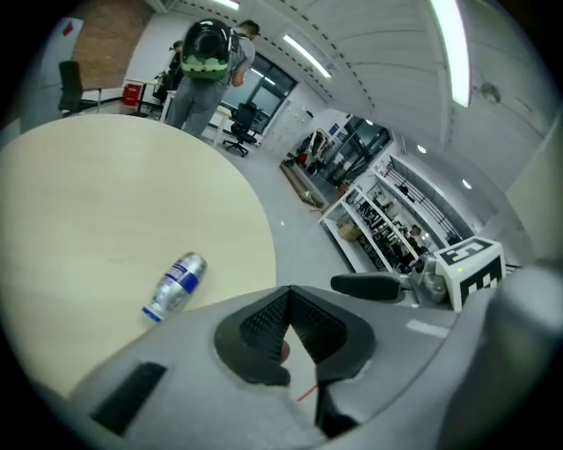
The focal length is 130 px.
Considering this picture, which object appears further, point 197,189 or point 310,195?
point 310,195

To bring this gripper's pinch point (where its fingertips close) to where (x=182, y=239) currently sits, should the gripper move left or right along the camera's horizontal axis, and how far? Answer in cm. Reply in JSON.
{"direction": "left", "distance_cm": 18.2}

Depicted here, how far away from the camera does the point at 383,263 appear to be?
6.739 ft

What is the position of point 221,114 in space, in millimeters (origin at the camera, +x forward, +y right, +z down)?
(1474, -917, -1542)

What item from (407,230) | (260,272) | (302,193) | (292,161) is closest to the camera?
(260,272)

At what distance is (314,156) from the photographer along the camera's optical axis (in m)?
4.49

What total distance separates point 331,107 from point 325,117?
408 mm

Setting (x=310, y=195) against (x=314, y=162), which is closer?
(x=310, y=195)

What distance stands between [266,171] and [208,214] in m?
2.91

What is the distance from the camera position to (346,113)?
153.26 inches

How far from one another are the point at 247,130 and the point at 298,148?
90.27 inches

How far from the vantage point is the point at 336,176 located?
616.2 centimetres

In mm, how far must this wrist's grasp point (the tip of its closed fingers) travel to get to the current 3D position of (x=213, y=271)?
151

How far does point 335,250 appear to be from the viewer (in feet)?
7.37

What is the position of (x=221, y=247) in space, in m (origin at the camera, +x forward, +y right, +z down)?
(0.231, -0.120, 0.046)

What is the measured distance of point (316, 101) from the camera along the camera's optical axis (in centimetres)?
340.1

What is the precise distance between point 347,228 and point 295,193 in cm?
138.9

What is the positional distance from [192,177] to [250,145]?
4212mm

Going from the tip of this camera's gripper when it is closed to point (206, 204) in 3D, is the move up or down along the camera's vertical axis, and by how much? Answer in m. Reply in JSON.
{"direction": "up", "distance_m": 0.095}

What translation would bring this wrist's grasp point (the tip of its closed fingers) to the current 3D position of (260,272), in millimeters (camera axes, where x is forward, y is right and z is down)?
(136, -56, 44)

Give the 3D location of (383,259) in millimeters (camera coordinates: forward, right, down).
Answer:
(1617, 1403, 530)

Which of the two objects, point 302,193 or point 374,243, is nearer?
point 374,243

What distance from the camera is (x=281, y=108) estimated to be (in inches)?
133.06

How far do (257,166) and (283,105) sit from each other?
2.46 metres

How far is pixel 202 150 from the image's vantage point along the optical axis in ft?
1.39

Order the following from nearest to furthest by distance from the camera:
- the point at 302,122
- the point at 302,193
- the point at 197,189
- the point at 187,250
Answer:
the point at 187,250, the point at 197,189, the point at 302,193, the point at 302,122

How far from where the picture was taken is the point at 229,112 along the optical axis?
5.678ft
